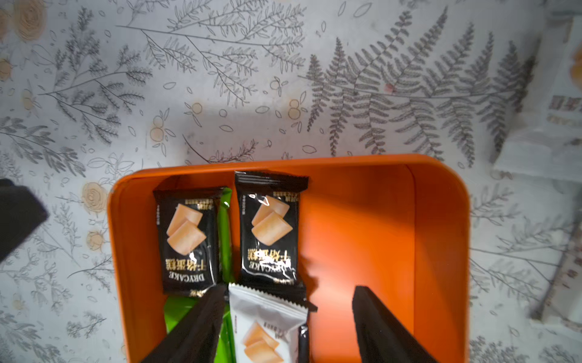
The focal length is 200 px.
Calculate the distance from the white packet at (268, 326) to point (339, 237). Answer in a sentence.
My estimate is 2.9 inches.
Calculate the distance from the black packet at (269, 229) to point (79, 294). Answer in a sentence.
My estimate is 8.6 inches.
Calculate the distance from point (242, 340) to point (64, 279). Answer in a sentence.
My estimate is 8.1 inches.
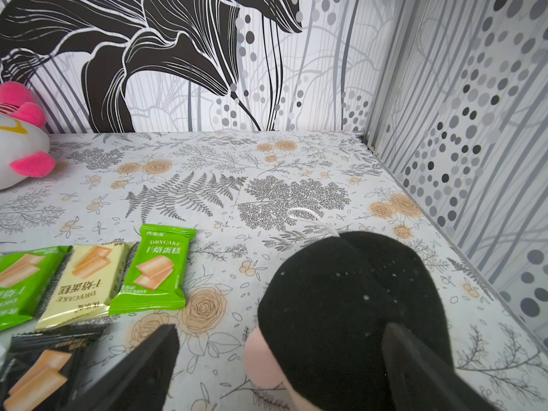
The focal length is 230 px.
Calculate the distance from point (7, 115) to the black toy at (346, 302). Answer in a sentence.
My estimate is 17.6 inches.
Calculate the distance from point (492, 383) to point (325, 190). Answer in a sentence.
My estimate is 9.1 inches.
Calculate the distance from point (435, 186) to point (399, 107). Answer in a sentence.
My estimate is 6.4 inches.
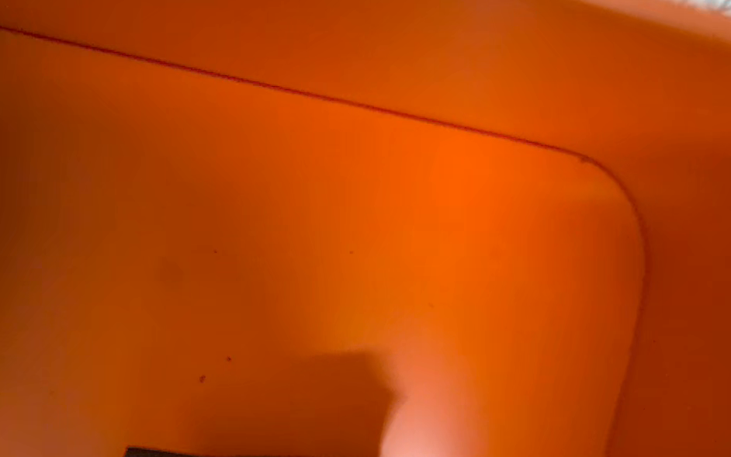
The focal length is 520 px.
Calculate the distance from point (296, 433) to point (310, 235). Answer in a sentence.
My estimate is 1.4 inches.
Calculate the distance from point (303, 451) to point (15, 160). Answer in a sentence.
My estimate is 2.7 inches.
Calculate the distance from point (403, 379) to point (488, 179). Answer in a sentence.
My estimate is 1.5 inches.
